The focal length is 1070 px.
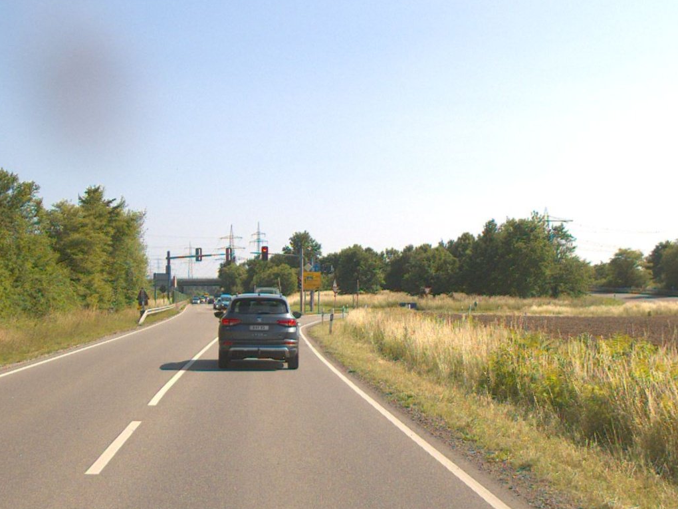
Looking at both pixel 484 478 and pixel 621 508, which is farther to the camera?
pixel 484 478

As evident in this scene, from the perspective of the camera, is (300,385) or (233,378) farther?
(233,378)

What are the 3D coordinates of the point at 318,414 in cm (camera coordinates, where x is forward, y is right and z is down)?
(1426, -27, 203)

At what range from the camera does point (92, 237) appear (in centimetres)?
5985

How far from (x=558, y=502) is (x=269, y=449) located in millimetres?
3481

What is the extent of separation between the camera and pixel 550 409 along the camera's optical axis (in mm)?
15327

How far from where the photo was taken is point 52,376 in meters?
20.0

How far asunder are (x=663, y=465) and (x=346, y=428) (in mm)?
3665

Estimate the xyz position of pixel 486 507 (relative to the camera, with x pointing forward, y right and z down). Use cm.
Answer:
(800, 110, 179)

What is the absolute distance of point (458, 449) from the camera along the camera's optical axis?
36.7 feet

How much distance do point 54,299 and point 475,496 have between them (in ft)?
123

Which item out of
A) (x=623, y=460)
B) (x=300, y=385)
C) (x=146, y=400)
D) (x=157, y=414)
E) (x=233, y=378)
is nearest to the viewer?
(x=623, y=460)

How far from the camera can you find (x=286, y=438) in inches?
462

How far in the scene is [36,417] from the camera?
13.3m

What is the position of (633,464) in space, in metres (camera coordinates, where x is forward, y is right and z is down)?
(10.65, 2.89, 1.96)

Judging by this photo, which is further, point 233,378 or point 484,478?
point 233,378

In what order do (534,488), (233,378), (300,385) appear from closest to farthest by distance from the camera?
(534,488) → (300,385) → (233,378)

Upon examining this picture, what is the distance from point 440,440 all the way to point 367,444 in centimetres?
86

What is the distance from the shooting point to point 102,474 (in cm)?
914

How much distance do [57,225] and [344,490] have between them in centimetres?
5299

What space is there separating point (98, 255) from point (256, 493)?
5651 cm

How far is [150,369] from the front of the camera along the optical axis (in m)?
22.5

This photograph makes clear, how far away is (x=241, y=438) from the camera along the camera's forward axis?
38.2ft
